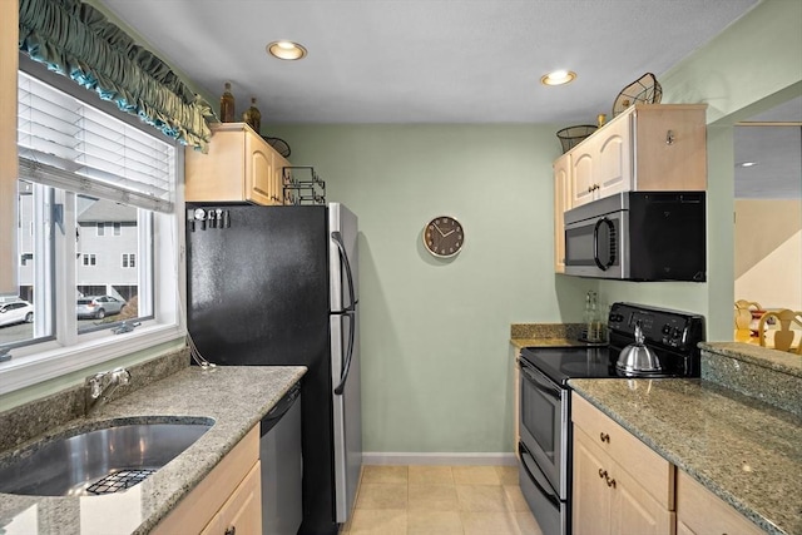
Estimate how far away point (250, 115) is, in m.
2.481
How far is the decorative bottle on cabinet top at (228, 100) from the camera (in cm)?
227.7
